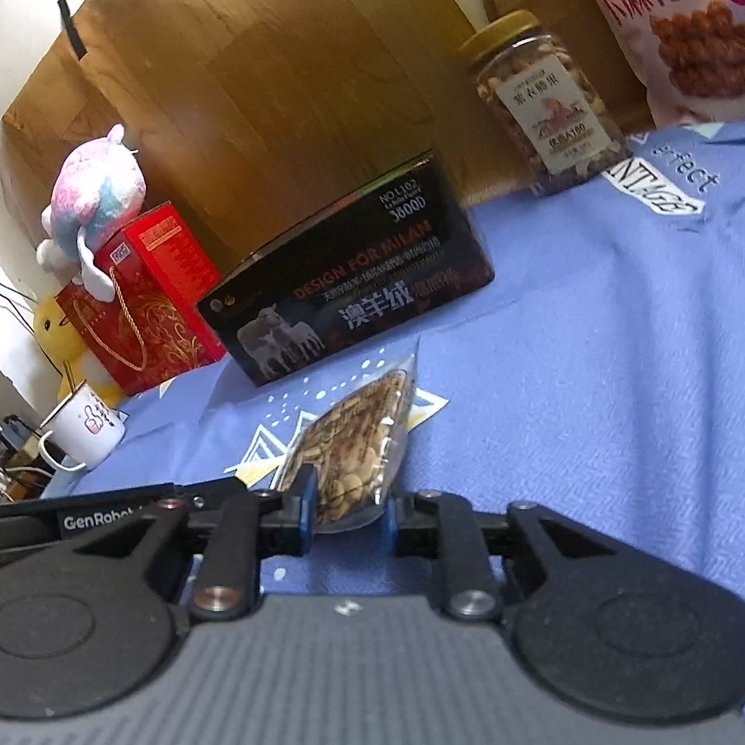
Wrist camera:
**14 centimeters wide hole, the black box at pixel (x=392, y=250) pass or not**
yes

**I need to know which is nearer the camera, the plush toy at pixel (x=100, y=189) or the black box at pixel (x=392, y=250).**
the black box

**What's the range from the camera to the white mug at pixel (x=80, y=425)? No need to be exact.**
around 44 centimeters

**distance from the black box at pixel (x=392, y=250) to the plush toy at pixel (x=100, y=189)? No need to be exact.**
around 37 centimeters

